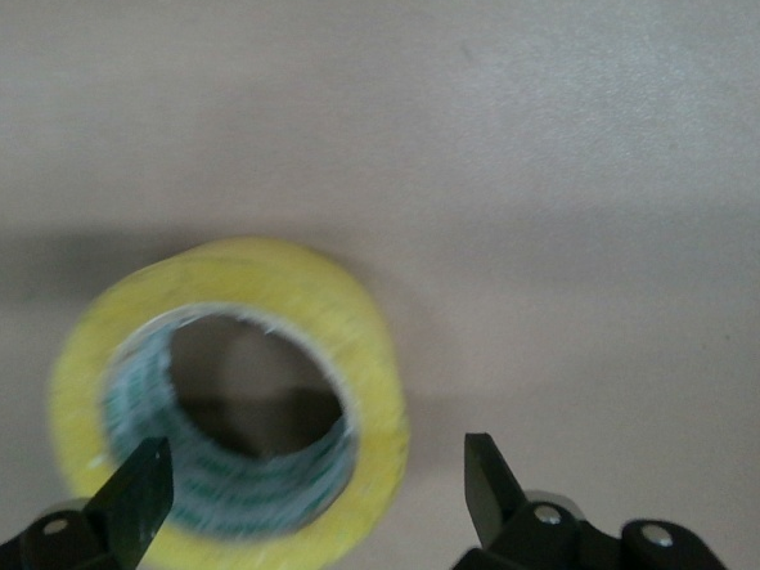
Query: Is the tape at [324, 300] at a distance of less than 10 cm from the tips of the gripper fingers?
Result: yes
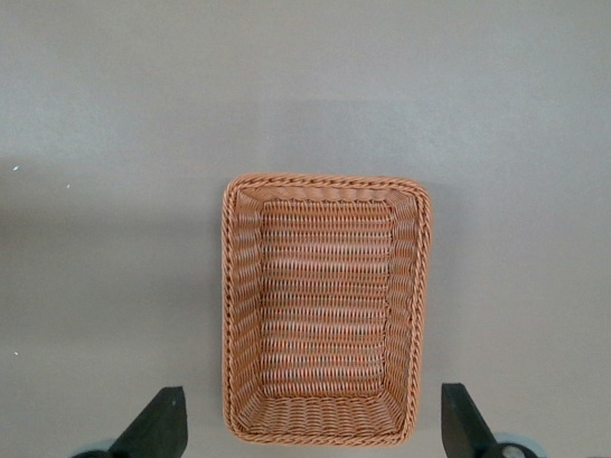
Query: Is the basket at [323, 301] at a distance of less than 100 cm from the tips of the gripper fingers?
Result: yes
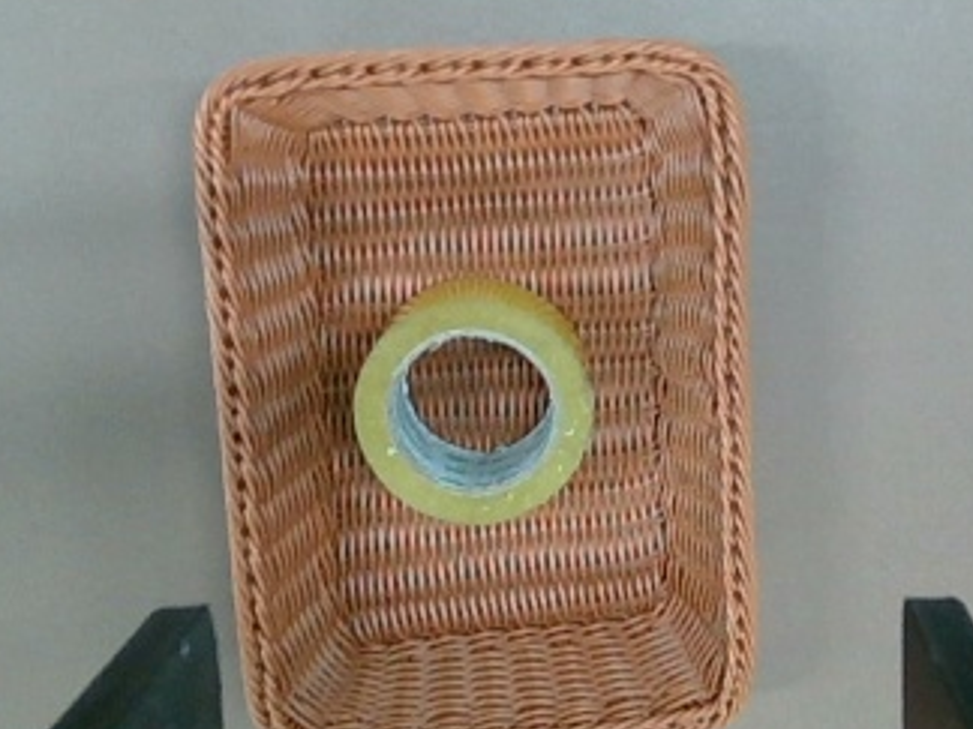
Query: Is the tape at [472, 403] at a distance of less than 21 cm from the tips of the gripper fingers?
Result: no
